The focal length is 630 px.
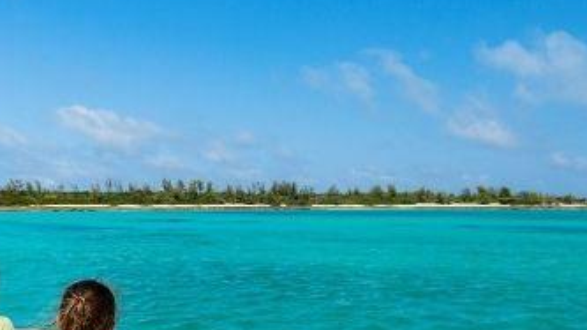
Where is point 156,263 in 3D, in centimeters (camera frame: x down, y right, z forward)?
(318, -440, 1969)

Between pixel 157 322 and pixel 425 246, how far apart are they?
21444 millimetres

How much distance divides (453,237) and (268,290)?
2530 cm

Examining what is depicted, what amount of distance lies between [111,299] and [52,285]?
14144 mm

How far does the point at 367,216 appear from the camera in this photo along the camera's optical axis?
80106mm

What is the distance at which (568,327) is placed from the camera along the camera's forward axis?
1150 centimetres

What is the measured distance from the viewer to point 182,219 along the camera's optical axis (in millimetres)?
59183

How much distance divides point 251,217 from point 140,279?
5228 centimetres

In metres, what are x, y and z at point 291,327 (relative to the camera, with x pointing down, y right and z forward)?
(2.68, -0.05, 10.43)

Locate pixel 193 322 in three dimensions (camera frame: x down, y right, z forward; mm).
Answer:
(2701, -1709, 10539)

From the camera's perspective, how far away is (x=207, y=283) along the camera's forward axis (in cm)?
1539

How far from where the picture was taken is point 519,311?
12893 mm

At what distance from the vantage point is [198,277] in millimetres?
16351

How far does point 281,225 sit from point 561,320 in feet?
132

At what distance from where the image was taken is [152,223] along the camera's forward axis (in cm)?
5064

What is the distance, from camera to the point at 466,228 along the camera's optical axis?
50.3 meters

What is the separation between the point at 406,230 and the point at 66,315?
148 ft

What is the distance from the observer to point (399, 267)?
2034 centimetres
